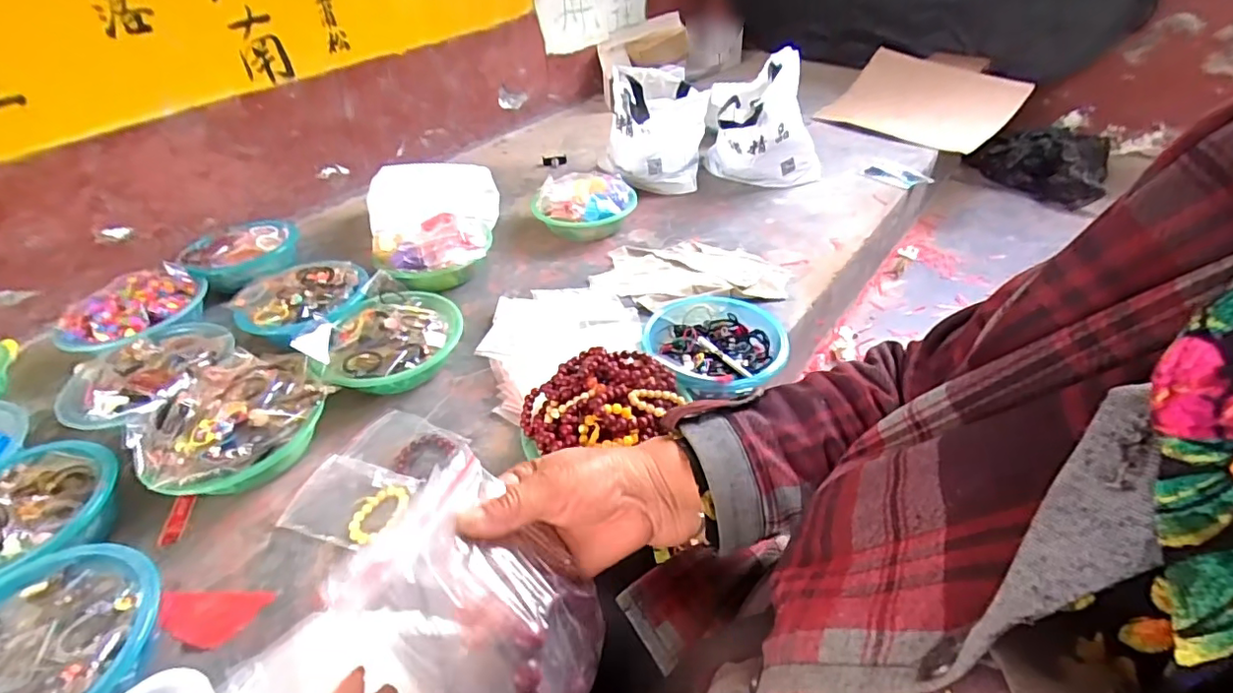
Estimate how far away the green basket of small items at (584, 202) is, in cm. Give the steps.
Opposite edges: (531, 204), (638, 204)
True size ≈ 24.5 cm
Apparent size = 638 - 531 = 107 px
Focal length ≈ 560 px
Distance from the camera = focal length · true size / apparent size = 560 · 24.5 / 107 = 128.2 cm
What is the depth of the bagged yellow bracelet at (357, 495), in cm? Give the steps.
Opposite edges: (277, 526), (421, 482)
True size ≈ 20.3 cm
Apparent size = √((421 - 277)² + (526 - 482)²) = 151 px
Distance from the camera = focal length · true size / apparent size = 560 · 20.3 / 151 = 75.3 cm
